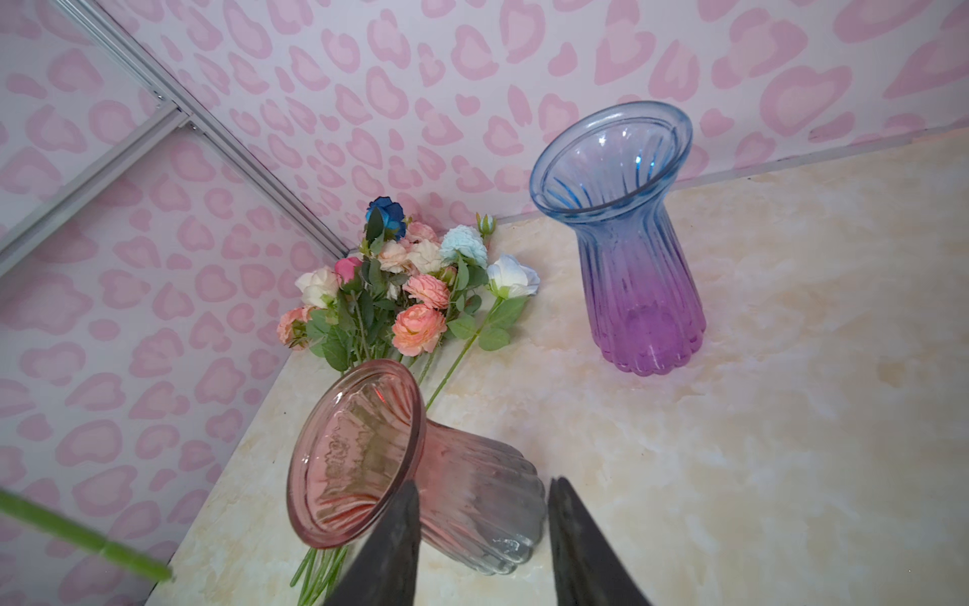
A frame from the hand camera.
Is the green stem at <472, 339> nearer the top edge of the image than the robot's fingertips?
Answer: Yes.
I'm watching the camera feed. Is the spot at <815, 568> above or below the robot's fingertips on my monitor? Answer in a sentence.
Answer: In the picture, the spot at <815, 568> is below the robot's fingertips.
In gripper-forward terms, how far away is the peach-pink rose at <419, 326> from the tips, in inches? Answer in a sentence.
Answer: In the pointing direction, the distance still to close between the jaws and the peach-pink rose at <419, 326> is 13.3 inches.
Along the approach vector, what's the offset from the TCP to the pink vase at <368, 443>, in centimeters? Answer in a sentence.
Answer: The remaining forward travel before the fingers are even with the pink vase at <368, 443> is 11.2 centimeters.
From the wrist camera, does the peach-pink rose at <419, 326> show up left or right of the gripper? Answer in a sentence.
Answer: To reach the peach-pink rose at <419, 326>, the hand has to go left.
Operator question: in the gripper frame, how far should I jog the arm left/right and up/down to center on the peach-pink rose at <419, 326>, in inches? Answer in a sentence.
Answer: The in-plane displacement from the gripper axis to the peach-pink rose at <419, 326> amounts to 3.1 inches to the left and 5.7 inches down.
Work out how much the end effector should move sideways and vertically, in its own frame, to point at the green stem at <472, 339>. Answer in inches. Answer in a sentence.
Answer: The in-plane displacement from the gripper axis to the green stem at <472, 339> amounts to 0.3 inches to the left and 6.4 inches down.
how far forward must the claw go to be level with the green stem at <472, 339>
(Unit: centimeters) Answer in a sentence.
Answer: Ignoring sideways offset, the green stem at <472, 339> is ahead of the fingertips along the gripper's axis by 33.5 centimeters.
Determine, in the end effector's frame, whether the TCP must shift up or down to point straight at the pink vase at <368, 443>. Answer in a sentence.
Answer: To aim directly at the pink vase at <368, 443>, the end effector must shift, in its own frame, down.
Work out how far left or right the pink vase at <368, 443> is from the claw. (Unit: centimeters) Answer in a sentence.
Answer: The left-right offset of the pink vase at <368, 443> with respect to the end effector is 7.8 centimeters to the left.
